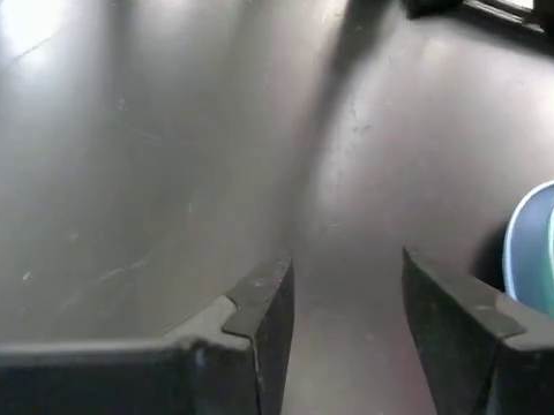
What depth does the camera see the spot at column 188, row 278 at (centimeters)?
Approx. 19.6 cm.

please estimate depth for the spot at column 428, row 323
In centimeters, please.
Approx. 8.2 cm.

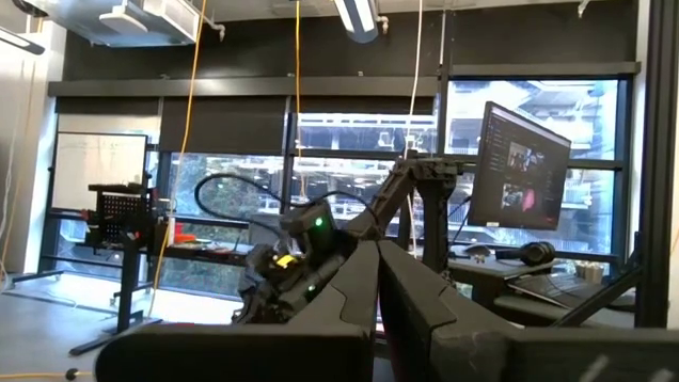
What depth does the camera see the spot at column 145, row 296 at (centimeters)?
Approx. 306.1 cm.

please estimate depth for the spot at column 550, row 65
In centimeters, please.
Approx. 270.2 cm.

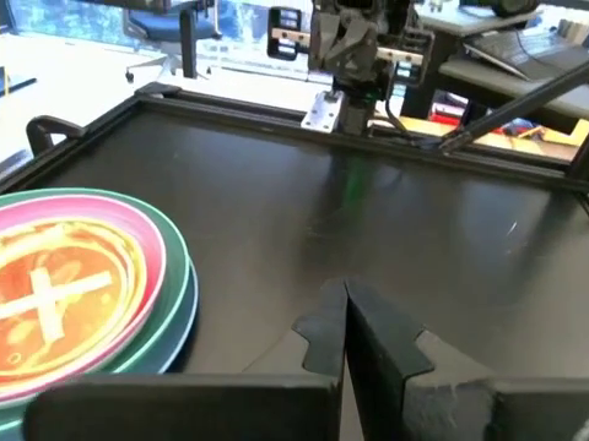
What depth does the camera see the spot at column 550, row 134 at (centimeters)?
Approx. 74.7 cm.

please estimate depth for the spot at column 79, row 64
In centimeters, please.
Approx. 295.3 cm.

